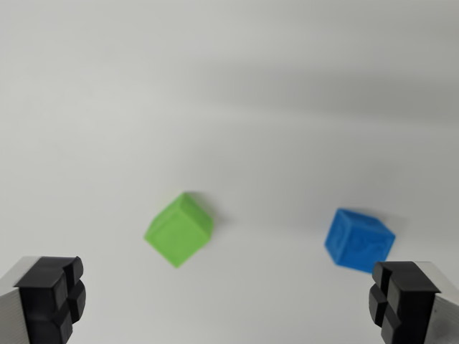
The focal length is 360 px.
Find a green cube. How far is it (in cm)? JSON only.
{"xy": [179, 228], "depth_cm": 41.0}
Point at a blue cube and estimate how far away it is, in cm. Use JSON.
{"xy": [358, 239], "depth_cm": 41.5}
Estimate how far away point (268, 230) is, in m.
0.466
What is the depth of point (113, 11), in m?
0.402
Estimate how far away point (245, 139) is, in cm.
43.8
